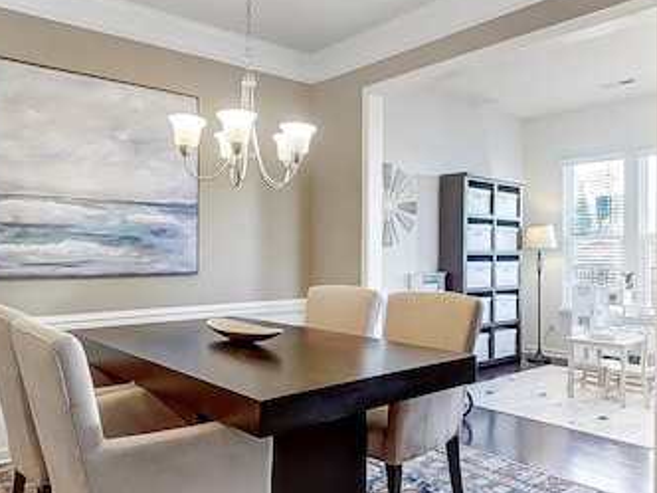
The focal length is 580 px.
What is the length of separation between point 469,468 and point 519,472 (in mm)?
266

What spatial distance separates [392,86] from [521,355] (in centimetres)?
363

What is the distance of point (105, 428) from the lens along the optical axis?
7.73 feet

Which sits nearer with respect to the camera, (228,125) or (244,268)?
(228,125)

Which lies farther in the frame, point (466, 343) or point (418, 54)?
point (418, 54)

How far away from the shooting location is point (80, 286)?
12.2 feet

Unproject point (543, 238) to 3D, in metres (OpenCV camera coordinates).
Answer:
(2.31, -0.08, 5.94)

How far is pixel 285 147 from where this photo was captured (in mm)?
2603

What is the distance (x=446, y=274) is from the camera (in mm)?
5652

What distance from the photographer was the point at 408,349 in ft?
7.35

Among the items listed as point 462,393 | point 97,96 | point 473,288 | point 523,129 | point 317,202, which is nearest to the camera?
point 462,393

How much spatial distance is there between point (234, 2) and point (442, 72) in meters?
1.39

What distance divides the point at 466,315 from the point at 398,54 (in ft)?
7.44

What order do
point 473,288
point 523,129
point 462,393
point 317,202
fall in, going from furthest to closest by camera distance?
1. point 523,129
2. point 473,288
3. point 317,202
4. point 462,393

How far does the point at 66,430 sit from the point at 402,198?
4.34 meters

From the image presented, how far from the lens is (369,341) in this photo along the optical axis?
2.48m

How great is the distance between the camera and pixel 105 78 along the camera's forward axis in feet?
12.5

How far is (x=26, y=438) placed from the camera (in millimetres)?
2044

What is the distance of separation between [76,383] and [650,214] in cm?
570

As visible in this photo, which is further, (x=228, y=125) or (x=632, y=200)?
(x=632, y=200)

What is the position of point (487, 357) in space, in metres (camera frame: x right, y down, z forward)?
(1.64, 1.13, 5.69)

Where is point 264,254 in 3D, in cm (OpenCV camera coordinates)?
(-47, 7, 451)

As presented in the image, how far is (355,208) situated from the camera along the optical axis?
172 inches
